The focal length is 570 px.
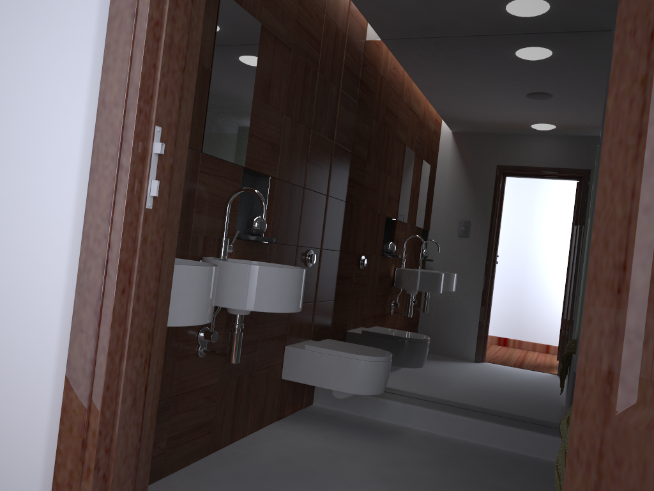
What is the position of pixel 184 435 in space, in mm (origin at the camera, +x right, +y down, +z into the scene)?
(-577, 768, 2291)

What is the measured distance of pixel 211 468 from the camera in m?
2.34

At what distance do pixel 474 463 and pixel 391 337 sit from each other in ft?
3.03

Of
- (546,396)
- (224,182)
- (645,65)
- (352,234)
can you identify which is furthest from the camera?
(352,234)

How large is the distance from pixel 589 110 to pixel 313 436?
229cm

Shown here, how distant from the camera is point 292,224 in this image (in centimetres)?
298

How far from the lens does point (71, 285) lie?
1.00 meters

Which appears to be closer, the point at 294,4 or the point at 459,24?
the point at 294,4

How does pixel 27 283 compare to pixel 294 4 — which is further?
pixel 294 4

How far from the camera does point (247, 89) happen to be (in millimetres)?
2445

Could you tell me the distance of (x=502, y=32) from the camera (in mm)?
3294

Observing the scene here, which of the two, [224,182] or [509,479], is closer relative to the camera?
[224,182]

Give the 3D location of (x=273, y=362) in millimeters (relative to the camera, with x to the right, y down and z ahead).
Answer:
(-281, 606, 2946)

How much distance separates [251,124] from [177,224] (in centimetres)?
154

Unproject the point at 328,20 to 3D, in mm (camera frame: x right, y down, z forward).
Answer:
(9, -1241, 3121)

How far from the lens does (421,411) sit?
10.6 feet

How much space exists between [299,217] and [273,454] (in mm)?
1206

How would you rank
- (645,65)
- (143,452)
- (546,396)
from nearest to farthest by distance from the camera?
1. (645,65)
2. (143,452)
3. (546,396)

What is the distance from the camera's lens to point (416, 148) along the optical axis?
3.47m

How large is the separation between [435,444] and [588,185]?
5.33 feet

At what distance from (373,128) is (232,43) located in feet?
4.76

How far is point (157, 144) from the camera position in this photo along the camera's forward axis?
0.93m

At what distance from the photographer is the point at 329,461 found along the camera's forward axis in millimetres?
2576
